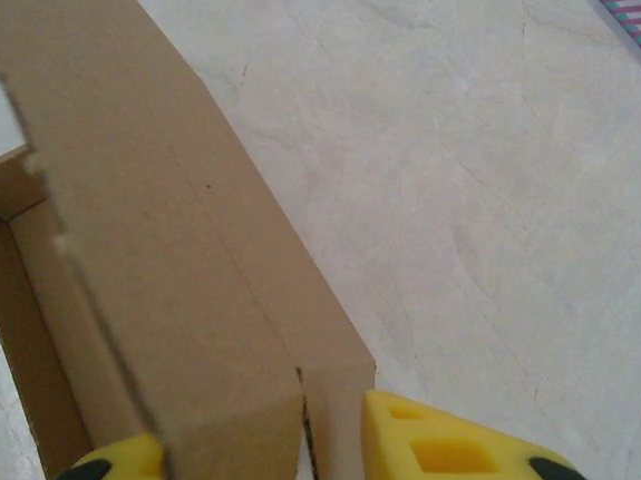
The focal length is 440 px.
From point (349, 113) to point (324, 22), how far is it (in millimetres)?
79

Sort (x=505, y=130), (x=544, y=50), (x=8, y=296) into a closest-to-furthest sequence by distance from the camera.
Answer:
(x=8, y=296) → (x=505, y=130) → (x=544, y=50)

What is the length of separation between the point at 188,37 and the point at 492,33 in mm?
221

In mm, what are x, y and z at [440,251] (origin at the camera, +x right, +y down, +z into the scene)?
(73, 7, 268)

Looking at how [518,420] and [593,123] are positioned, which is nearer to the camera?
[518,420]

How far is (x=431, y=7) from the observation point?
0.330m

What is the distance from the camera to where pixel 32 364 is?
0.216 metres

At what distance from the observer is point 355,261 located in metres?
0.266

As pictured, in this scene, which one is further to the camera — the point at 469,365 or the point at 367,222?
the point at 367,222

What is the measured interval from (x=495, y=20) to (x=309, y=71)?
0.474ft

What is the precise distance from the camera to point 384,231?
272mm

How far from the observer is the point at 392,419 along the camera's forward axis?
0.076m

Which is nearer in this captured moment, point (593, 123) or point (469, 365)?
point (469, 365)

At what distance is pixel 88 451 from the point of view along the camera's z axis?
0.713ft

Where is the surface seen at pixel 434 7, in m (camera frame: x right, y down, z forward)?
(0.085, -0.173, 0.330)

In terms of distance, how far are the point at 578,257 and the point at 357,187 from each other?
141 millimetres

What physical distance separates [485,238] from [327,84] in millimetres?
149

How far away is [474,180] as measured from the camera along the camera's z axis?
28.4 centimetres

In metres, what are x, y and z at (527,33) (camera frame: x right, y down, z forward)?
(0.151, -0.150, 0.323)

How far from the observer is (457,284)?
26.2 cm

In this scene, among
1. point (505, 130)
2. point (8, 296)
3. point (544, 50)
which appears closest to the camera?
point (8, 296)

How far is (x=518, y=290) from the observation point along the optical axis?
0.261 metres

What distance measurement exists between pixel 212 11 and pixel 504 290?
0.283 m
